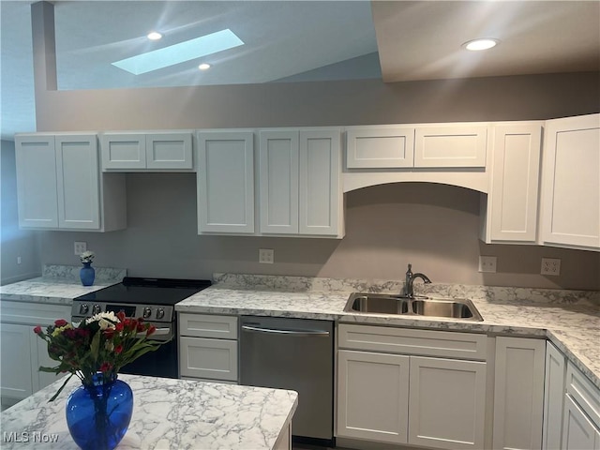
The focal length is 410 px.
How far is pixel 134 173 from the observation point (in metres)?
3.31

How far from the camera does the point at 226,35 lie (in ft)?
12.0

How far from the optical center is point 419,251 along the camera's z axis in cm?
292

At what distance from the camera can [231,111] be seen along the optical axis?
3.15 metres

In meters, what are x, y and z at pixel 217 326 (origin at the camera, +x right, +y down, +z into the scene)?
(-0.54, 0.67, 2.67)

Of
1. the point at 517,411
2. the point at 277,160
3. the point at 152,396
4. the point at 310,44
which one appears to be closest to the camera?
the point at 152,396

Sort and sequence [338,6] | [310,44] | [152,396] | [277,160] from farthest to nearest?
1. [310,44]
2. [338,6]
3. [277,160]
4. [152,396]

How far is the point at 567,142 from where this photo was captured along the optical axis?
2.28 meters

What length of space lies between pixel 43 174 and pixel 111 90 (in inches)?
33.4

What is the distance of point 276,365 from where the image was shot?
2.58 meters

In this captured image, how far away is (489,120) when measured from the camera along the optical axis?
2.75 metres

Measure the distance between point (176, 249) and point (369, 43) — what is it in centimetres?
306

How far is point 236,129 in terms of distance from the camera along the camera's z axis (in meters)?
2.83

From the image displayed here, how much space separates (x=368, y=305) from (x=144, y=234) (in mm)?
1887

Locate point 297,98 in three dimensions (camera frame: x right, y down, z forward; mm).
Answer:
(-17, -938, 3035)

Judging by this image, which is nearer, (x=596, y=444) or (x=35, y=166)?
(x=596, y=444)

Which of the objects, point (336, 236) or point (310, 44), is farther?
point (310, 44)

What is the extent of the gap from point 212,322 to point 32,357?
4.83 feet

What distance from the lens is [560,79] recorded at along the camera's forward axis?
264 centimetres

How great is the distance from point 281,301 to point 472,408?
1.32m

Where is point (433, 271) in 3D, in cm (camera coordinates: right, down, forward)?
(95, 33, 291)

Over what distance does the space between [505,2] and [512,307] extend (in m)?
1.83
